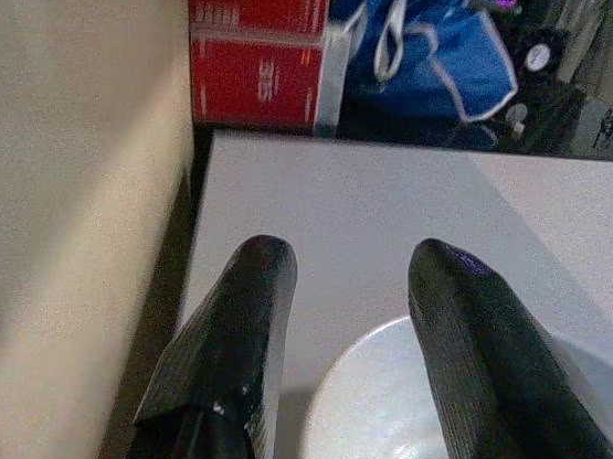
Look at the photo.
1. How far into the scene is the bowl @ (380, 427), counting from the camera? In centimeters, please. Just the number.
20.2
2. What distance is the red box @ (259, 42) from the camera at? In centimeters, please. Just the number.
49.6
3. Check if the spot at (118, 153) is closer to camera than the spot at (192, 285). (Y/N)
Y
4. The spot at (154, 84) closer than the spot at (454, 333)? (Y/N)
N
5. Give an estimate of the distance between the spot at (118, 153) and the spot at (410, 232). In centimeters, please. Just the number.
23.7
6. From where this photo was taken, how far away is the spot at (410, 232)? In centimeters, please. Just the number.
37.9
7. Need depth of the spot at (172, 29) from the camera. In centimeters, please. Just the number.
39.5
